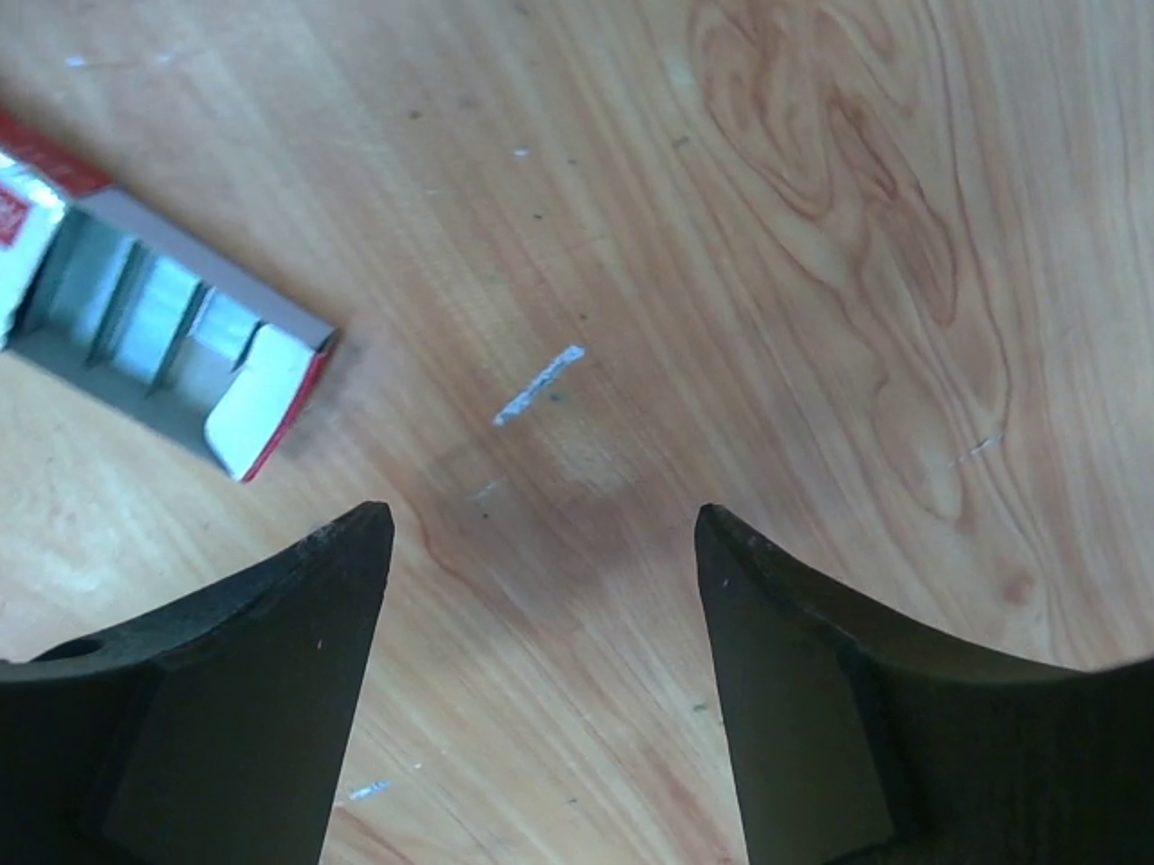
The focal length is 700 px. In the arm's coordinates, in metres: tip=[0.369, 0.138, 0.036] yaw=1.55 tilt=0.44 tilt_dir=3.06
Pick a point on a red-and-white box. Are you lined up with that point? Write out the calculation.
Red-and-white box: pixel (118, 301)
Spot straight below the gripper: (542, 480)
Gap right in the image ≈ -0.086 m
Gap up in the image ≈ 0.043 m
Image right, in the arm's axes = (cos(yaw), sin(yaw)) = (cos(1.55), sin(1.55)) = (0.021, 1.000)
Image up, in the arm's axes = (-sin(yaw), cos(yaw)) = (-1.000, 0.021)
Move = gap right × image right + gap up × image up = -0.086 × (0.021, 1.000) + 0.043 × (-1.000, 0.021) = (-0.045, -0.085) m
Target = tip + move = (0.369, 0.138) + (-0.045, -0.085) = (0.324, 0.053) m
Length of the move = √((-0.045)² + (-0.085)²) = 0.096 m
Lined up (within 0.02 m)? 0.096 ≥ 0.02, so no
